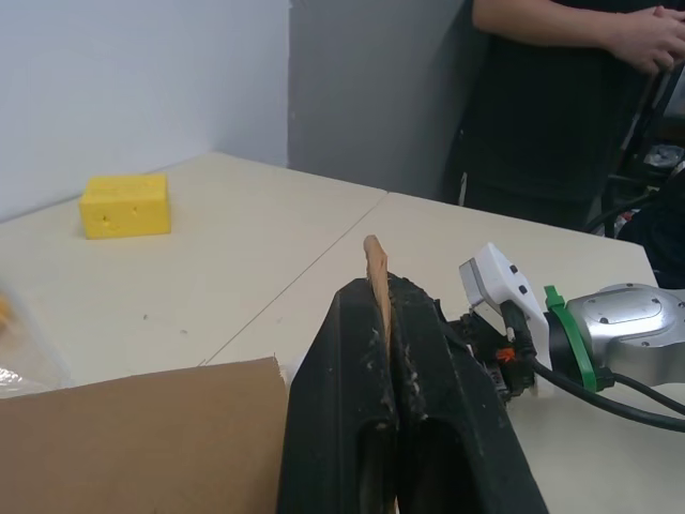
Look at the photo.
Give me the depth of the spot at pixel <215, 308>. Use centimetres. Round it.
41 cm.
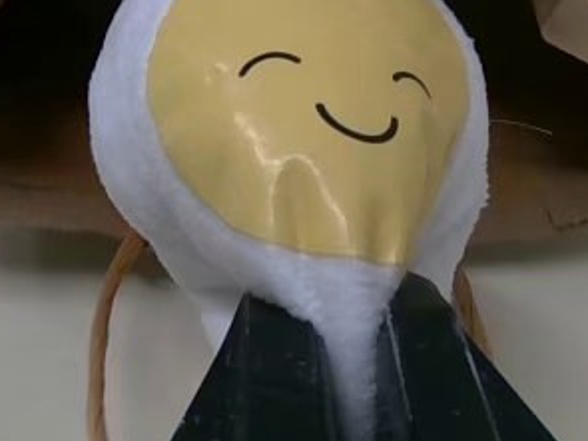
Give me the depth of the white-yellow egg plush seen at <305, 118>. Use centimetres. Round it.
9 cm.
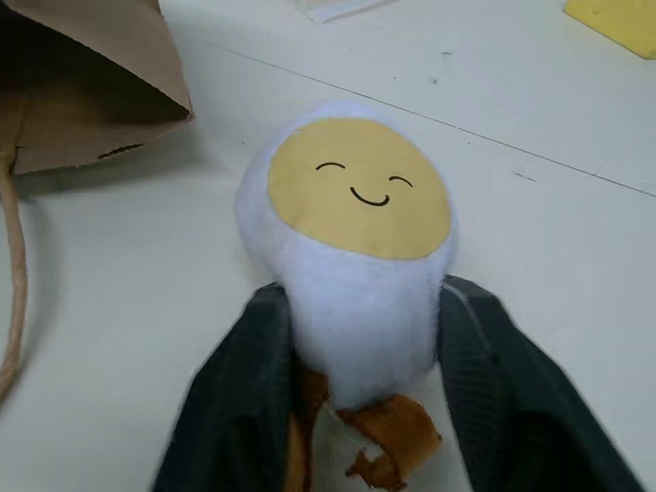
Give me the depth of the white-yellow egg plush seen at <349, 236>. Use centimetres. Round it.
9 cm.
